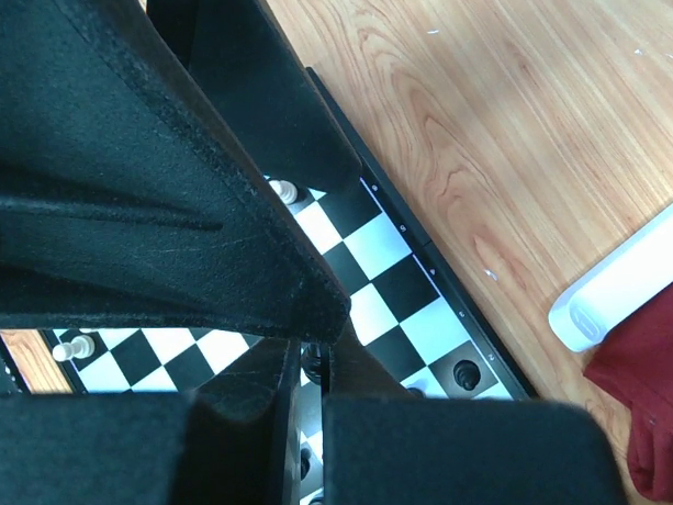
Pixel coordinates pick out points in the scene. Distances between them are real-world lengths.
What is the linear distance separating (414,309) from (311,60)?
18.4cm

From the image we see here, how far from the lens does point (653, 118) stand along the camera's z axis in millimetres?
285

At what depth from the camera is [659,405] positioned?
0.24m

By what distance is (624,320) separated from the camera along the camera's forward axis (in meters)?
0.28

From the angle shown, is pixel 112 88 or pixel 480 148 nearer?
pixel 112 88

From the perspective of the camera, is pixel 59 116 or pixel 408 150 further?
pixel 408 150

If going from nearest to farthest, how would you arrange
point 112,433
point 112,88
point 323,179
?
point 112,433, point 112,88, point 323,179

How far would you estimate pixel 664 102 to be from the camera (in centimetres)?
28.4

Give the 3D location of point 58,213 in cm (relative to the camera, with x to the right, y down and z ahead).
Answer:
(-4.5, -0.6, 7.6)

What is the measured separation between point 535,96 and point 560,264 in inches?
4.26

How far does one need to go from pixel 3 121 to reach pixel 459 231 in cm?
27.0

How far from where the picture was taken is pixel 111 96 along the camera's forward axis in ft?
0.24

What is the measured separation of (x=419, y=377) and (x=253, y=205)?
0.24 m

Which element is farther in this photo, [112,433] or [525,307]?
[525,307]

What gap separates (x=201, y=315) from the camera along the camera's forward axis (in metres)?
0.09

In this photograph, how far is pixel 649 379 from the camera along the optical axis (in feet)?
0.82

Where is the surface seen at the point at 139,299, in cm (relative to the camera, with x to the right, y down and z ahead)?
(-3.8, 0.9, 9.2)

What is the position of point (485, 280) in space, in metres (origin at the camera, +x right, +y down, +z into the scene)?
(0.097, 0.018, 0.307)

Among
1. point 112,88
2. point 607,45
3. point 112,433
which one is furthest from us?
point 607,45

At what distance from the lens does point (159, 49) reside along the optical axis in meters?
0.07

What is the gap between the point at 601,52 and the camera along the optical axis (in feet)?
0.95

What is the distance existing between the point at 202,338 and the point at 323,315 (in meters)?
0.25

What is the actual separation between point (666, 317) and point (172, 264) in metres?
0.28
